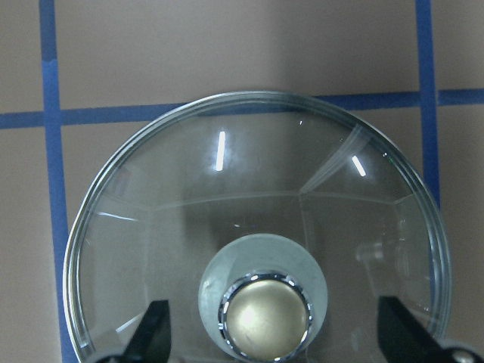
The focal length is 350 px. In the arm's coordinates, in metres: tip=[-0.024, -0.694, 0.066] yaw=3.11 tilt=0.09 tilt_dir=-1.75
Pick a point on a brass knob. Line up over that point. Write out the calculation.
Brass knob: at (265, 321)
Going straight down, the gripper lands at: (271, 308)
Offset right in the picture: about -0.003 m
Offset up in the picture: about -0.006 m
Picture right, in the arm's axes = (cos(yaw), sin(yaw)) = (cos(3.11), sin(3.11)) = (-1.000, 0.032)
Picture up, in the arm's axes = (-sin(yaw), cos(yaw)) = (-0.032, -1.000)
Move = offset right * picture right + offset up * picture up = -0.003 * (-1.000, 0.032) + (-0.006) * (-0.032, -1.000) = (0.003, 0.006) m
Goal = tip + move = (-0.024, -0.694) + (0.003, 0.006) = (-0.021, -0.688) m
Distance to move = sqrt(0.003^2 + 0.006^2) = 0.007 m
Lined up already (within 0.02 m)? 0.007 < 0.02, so yes
